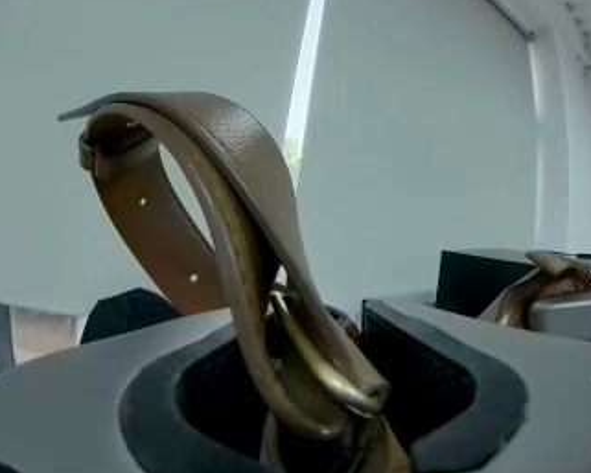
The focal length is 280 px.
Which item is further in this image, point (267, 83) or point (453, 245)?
point (453, 245)

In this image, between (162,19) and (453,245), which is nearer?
(162,19)

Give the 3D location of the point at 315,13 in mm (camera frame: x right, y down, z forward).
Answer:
(57, -717, 710)

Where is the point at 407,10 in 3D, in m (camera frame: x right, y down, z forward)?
(0.466, -0.919, 0.838)

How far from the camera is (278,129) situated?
0.748 metres

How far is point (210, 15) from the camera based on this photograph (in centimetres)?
60.2

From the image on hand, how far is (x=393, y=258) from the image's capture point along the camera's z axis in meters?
0.960

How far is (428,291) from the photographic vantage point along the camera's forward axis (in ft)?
3.479

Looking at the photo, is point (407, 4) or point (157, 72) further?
point (407, 4)

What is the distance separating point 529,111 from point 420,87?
1.139m

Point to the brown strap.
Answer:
[212, 190]

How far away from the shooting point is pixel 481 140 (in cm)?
111.2

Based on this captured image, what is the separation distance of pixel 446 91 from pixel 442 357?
1267mm

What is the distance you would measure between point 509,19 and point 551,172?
1.104 m

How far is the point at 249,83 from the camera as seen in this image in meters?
0.691

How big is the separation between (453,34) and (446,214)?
88.0cm

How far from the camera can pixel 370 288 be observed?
3.076 feet

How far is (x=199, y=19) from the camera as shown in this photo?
59.4 centimetres

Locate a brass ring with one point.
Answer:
(328, 372)
